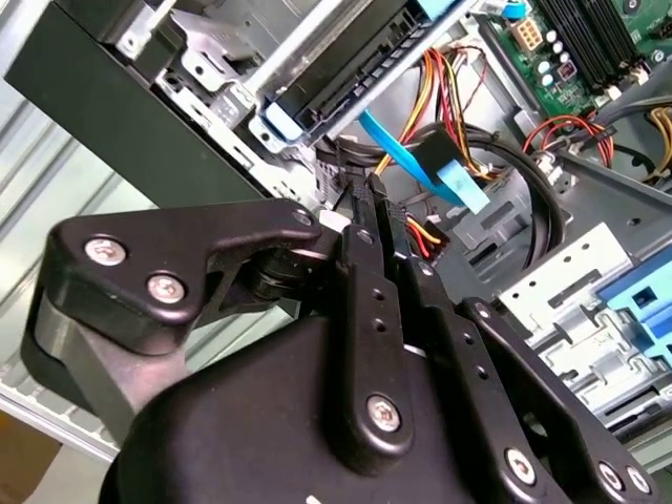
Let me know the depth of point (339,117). 186 millimeters
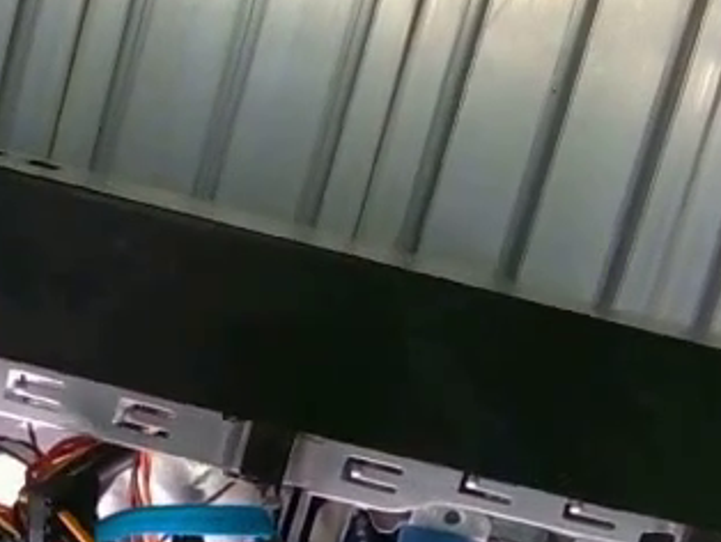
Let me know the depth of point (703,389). 189 millimeters
